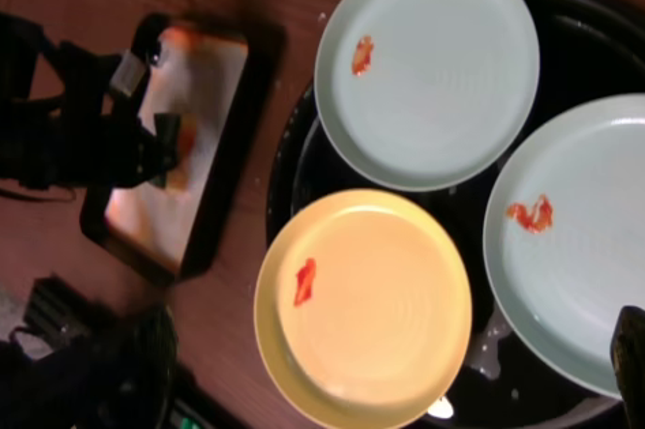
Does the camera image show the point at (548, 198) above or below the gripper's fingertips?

Above

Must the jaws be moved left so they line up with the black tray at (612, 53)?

Nope

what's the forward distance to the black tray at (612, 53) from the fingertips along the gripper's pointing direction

About 0.254 m

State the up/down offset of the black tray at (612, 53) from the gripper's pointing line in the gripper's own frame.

Up: 0.024 m

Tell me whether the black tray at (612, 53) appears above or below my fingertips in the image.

Above

